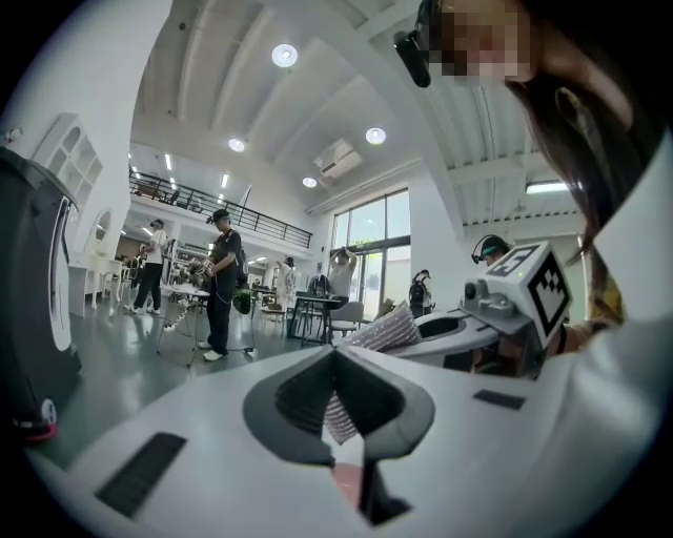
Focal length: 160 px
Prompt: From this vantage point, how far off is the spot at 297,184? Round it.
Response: Roughly 633 cm from the viewpoint.

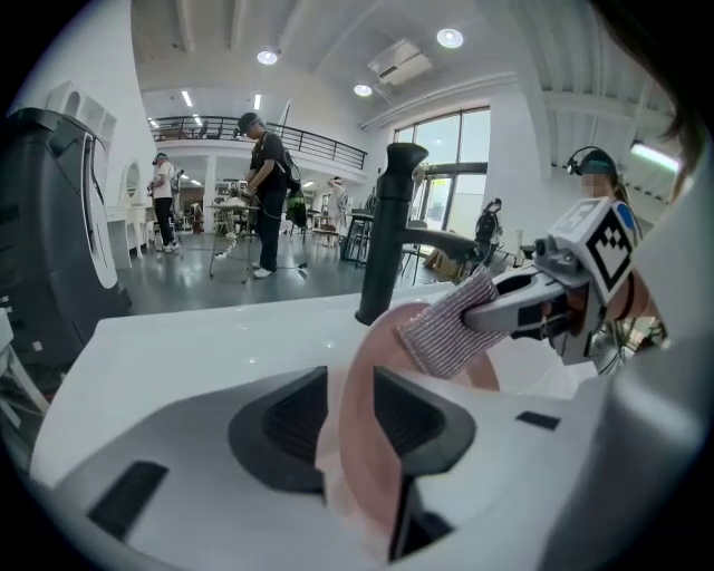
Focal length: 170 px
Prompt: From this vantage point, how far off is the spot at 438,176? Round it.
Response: Roughly 379 cm from the viewpoint.

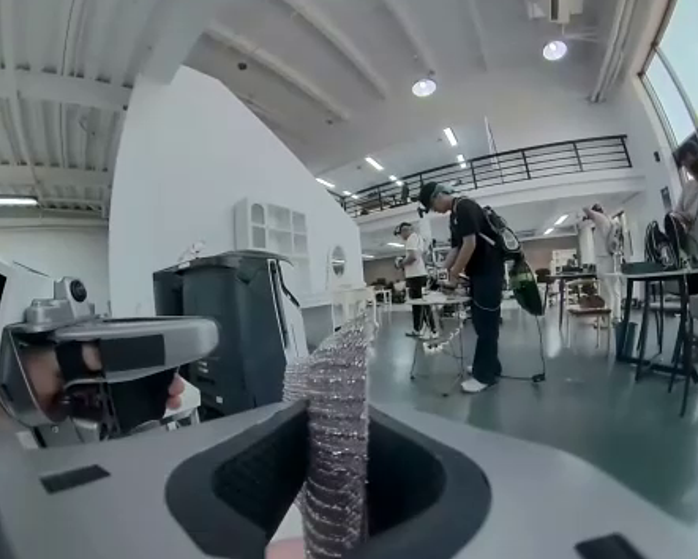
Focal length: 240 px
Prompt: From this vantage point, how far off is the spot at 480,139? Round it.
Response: Roughly 570 cm from the viewpoint.

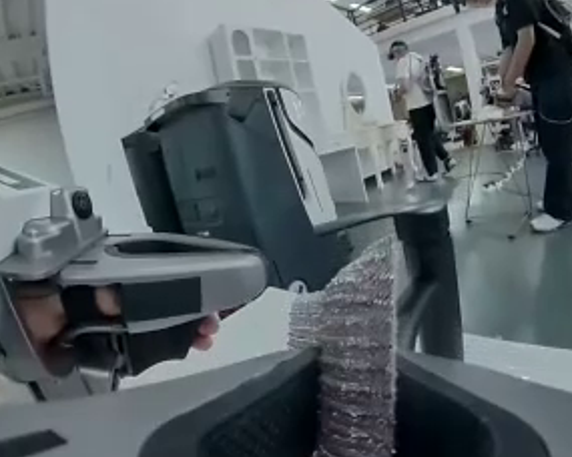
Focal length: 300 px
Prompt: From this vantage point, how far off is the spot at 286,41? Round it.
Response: Roughly 261 cm from the viewpoint.

